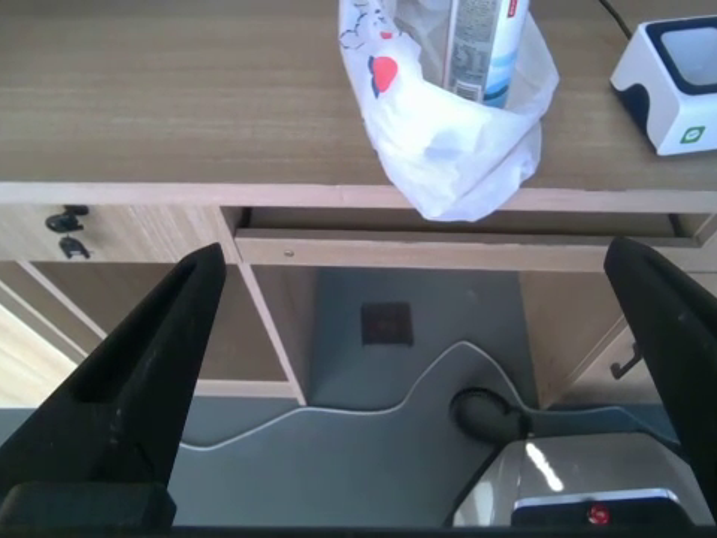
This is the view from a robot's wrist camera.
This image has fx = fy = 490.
Of the two, the shopping bag at column 450, row 120 and the scanner at column 696, row 75, which is closest to the camera?
The shopping bag.
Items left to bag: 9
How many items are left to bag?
There are 9 items left to bag.
Give me the depth of the surface at column 566, row 365. A rough figure will do.
824 millimeters.
Measure how much further back the surface at column 390, row 314 is relative to the surface at column 142, row 153. A rough figure will do.
652 millimeters.
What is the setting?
A wooden desk above a grey floor
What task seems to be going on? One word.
Bagging
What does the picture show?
A white plastic bag with a can in it sits at the edge of a wooden desk, between two black gripper fingers, with a white and black device to the right and a cable on the grey floor below.
